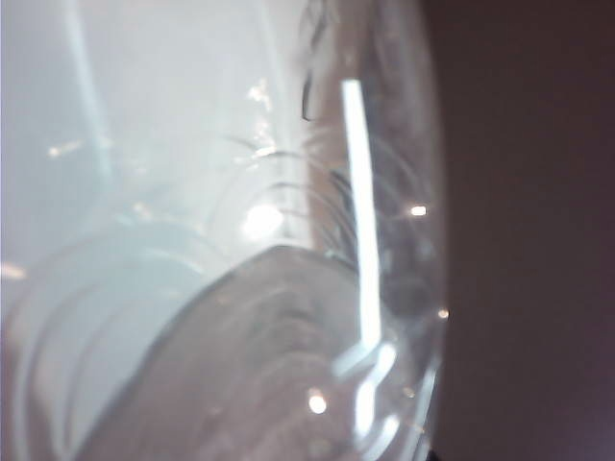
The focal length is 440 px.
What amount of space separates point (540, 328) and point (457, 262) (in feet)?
0.307

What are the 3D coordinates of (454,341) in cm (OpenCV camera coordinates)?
(14.3, 11.4, 44.5)

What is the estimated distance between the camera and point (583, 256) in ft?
1.262

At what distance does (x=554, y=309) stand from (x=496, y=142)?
162 millimetres

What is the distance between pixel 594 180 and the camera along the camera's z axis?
373 mm

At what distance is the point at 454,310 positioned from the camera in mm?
443

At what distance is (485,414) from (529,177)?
0.779 feet

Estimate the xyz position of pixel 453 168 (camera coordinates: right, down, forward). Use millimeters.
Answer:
(137, -59, 428)

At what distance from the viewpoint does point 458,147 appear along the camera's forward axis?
1.390ft

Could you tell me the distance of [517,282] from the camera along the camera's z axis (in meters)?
0.413

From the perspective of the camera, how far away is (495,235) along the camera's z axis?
1.368 feet

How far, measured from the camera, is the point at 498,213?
414 millimetres

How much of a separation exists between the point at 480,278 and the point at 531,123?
0.492ft

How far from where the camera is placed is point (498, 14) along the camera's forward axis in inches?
15.53

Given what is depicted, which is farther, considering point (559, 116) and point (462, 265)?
point (462, 265)

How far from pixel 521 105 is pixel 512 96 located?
1.1cm

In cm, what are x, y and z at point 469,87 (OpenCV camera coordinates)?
(14.7, -13.3, 41.4)

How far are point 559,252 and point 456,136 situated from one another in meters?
0.140

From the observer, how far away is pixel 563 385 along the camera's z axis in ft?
1.319
